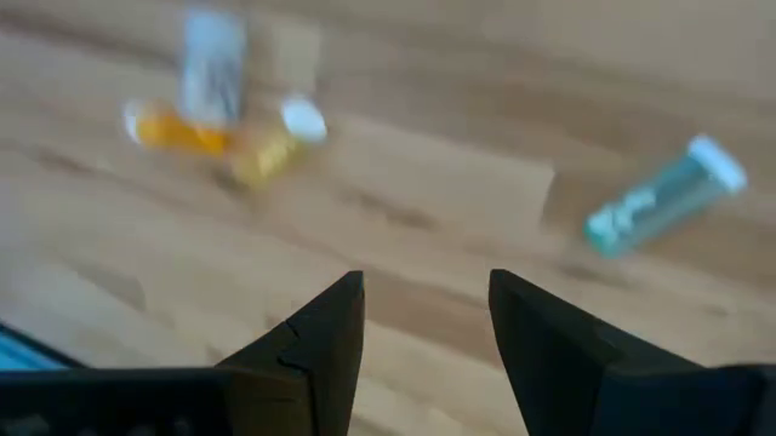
TCP line-up move for the green bottle at x=666, y=193 - right 116 millimeters, up 3 millimeters
remaining stroke from the jaw tips to the green bottle at x=666, y=193 - 80 millimeters
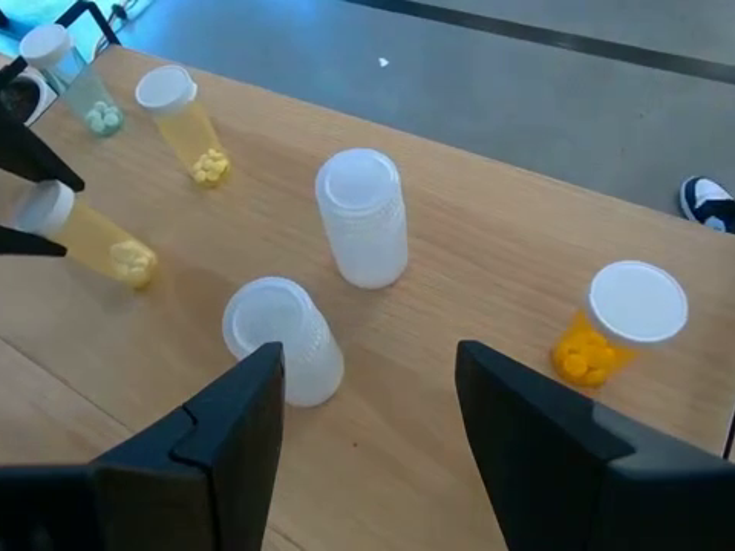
remaining stroke from the jaw tips to the orange bottle at x=613, y=325 - 35 millimeters
